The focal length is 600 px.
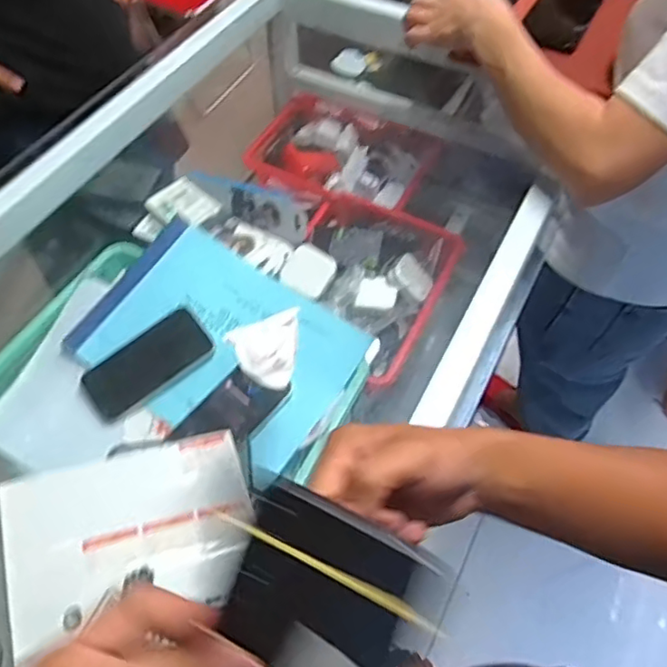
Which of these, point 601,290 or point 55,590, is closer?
point 55,590

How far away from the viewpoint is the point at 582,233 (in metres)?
0.794

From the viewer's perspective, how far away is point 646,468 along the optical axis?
38.2 cm

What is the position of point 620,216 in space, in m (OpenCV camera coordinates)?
(0.343, -0.140, 0.720)

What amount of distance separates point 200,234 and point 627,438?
49.34 inches

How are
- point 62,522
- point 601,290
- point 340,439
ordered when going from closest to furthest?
point 340,439 → point 62,522 → point 601,290

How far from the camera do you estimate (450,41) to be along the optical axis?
0.679 meters

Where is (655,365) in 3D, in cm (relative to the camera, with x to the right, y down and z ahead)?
(87.9, 8.8, 164.4)

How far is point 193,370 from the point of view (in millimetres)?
695

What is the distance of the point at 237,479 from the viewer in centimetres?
60.7

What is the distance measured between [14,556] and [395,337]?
19.45 inches

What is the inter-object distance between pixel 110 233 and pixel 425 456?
624 millimetres

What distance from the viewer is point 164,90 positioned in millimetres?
738

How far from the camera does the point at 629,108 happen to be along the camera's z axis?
52.3 cm

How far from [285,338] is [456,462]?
209 millimetres

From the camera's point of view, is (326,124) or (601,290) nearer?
(601,290)

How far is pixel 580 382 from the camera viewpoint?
0.947m

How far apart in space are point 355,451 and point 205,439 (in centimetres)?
32.7

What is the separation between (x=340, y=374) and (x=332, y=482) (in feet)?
1.161

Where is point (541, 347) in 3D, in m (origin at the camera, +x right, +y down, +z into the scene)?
(0.322, 0.022, 0.934)

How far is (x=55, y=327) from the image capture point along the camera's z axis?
704 millimetres

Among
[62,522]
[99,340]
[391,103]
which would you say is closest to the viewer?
[62,522]

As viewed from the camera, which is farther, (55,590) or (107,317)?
(107,317)
